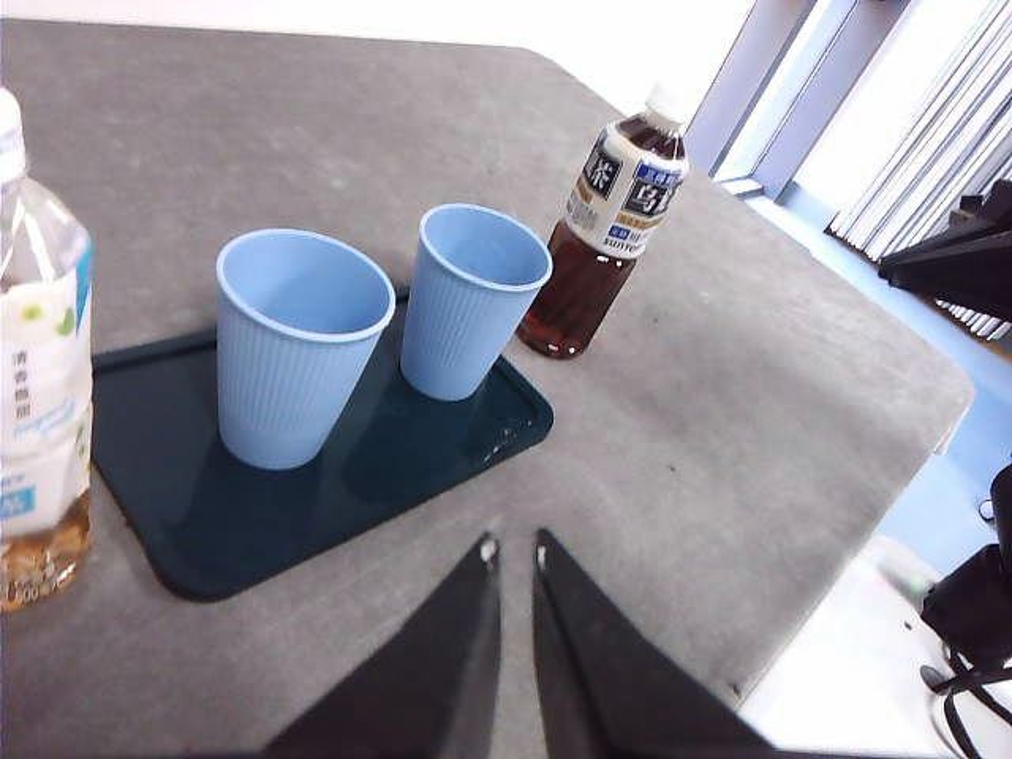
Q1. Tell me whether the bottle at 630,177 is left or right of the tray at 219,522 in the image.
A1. Right.

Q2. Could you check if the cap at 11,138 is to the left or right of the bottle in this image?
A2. Left.

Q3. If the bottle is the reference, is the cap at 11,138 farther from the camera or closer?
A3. Closer.

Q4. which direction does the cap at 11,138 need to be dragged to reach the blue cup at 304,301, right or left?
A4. Right.

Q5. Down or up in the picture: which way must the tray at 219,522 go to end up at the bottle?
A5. Up.

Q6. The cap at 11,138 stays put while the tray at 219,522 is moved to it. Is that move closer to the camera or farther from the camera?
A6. Closer.

